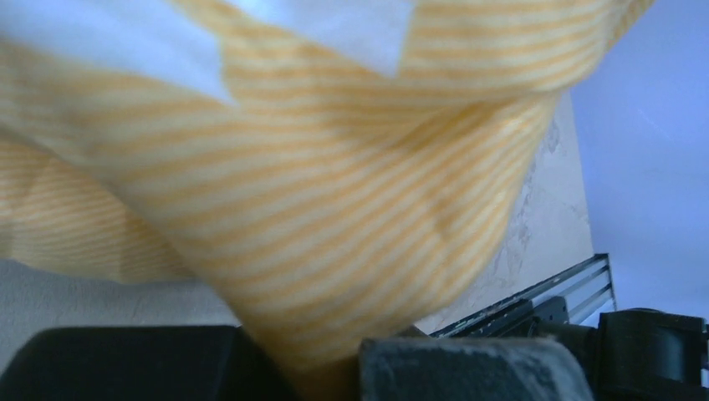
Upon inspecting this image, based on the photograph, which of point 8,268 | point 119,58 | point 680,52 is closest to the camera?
point 119,58

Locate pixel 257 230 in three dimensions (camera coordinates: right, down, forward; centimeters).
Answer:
(-1.8, 0.5, 6.4)

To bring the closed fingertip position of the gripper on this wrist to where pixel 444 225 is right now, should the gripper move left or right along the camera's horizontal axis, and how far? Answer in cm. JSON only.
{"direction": "right", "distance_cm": 2.7}

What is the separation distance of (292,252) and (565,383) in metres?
0.048

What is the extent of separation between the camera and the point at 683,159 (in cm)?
49.2

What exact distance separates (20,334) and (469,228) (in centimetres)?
17.6

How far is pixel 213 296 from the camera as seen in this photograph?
0.190 m

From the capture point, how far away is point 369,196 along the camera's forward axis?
7.5 centimetres

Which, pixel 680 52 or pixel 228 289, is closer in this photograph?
pixel 228 289

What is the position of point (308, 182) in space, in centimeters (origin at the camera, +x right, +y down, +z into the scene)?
(-1.0, -0.4, 6.8)

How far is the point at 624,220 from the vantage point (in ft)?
1.817

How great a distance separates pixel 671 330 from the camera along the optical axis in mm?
280

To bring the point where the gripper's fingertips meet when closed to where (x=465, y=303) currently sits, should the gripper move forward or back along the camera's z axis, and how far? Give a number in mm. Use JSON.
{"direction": "forward", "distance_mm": 182}

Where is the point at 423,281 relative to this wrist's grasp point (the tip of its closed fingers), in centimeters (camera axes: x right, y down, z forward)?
(2.2, -0.7, -6.8)

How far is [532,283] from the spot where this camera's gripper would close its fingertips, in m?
0.350

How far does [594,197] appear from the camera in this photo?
1.893ft

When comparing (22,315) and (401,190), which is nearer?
(401,190)

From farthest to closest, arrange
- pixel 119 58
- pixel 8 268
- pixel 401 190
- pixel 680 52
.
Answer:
pixel 680 52
pixel 8 268
pixel 401 190
pixel 119 58

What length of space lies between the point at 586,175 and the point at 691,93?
16.3 cm

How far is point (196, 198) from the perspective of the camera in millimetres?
62

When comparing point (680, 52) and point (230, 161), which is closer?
point (230, 161)

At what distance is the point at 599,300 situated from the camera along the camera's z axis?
1.793ft

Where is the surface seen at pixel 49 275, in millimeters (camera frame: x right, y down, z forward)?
(-129, 30, 148)

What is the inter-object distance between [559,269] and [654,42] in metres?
0.350

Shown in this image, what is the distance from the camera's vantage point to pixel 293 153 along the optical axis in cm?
6.7

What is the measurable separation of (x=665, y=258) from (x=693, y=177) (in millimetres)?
122
